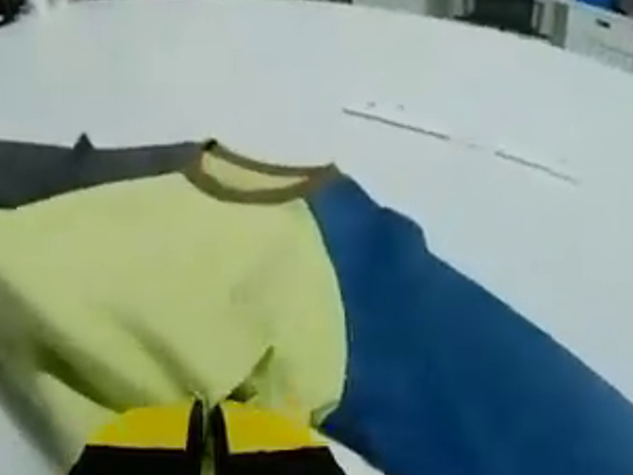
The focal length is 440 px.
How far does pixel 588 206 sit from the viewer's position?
0.359m

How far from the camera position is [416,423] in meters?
0.206

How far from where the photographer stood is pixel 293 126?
45.1 cm

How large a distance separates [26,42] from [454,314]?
1115mm

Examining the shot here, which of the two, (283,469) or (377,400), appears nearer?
(283,469)

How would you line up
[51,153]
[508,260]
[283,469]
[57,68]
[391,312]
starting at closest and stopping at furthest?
1. [283,469]
2. [391,312]
3. [508,260]
4. [51,153]
5. [57,68]

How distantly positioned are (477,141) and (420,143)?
68 mm

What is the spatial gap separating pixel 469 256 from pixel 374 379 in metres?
0.129

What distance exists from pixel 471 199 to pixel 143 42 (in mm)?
670

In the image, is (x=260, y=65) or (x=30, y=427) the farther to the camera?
(x=260, y=65)

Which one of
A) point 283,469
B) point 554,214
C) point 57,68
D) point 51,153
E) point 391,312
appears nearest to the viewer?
point 283,469

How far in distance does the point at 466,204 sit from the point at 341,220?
0.114m

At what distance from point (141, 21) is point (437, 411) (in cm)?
101.7

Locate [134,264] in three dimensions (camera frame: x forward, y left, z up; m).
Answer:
(0.265, 0.115, -0.018)

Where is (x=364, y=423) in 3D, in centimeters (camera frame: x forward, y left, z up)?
(20.3, -2.7, -9.0)

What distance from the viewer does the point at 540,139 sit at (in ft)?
1.489

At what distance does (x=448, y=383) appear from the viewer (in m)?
0.223

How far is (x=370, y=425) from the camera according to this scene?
0.203 meters

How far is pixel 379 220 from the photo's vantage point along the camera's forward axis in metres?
0.325

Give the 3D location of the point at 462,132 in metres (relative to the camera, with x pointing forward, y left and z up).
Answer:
(0.453, -0.162, 0.108)

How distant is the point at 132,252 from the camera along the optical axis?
0.279 meters

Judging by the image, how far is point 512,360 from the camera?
0.765 ft

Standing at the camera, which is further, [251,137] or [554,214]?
[251,137]
